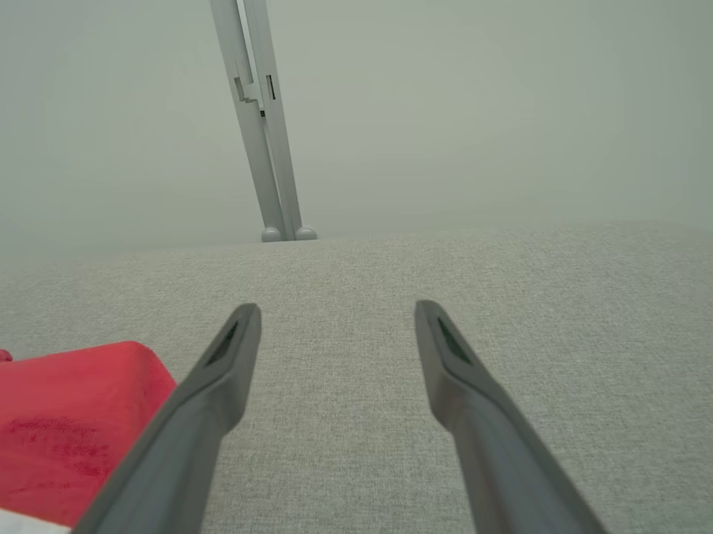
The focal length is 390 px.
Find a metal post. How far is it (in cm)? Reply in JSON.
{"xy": [253, 117], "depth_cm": 63.5}
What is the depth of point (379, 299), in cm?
31.8
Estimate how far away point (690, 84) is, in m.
0.54
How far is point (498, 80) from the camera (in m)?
0.56
